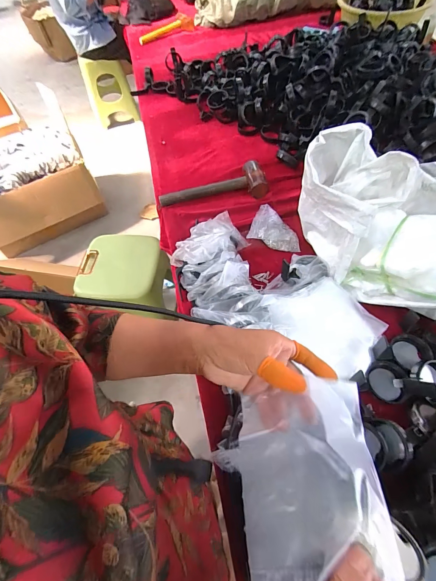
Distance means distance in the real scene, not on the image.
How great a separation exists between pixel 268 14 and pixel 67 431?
84.77 inches

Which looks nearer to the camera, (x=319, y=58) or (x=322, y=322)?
(x=322, y=322)

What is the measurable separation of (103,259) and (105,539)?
1.055 metres

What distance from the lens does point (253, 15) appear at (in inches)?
58.67

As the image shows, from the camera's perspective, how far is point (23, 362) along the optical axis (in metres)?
0.187

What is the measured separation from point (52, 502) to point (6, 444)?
0.044m

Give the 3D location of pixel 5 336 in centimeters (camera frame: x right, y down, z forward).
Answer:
(-13.6, 2.9, 18.6)

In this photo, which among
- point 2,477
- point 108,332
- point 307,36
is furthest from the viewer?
point 307,36

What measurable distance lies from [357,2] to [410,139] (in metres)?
0.961

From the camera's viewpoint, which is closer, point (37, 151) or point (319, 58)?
point (319, 58)

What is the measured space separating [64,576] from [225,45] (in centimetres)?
178.8

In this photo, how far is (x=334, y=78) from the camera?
0.874 metres

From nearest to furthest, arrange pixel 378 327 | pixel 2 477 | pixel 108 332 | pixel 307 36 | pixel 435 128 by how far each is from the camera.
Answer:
1. pixel 2 477
2. pixel 108 332
3. pixel 378 327
4. pixel 435 128
5. pixel 307 36

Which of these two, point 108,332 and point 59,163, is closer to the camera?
point 108,332

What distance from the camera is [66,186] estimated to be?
154.7 cm

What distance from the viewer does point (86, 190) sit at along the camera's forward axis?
1.580 meters

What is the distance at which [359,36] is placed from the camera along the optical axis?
92.6cm

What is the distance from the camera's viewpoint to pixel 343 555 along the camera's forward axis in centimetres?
23.1

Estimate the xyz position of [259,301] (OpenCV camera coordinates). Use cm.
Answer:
(7.8, 2.1, 54.1)

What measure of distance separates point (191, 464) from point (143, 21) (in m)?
2.265

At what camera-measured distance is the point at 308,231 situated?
0.685 m

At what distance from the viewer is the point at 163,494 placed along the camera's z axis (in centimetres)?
28.9

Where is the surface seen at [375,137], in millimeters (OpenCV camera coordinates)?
(445, -434, 823)
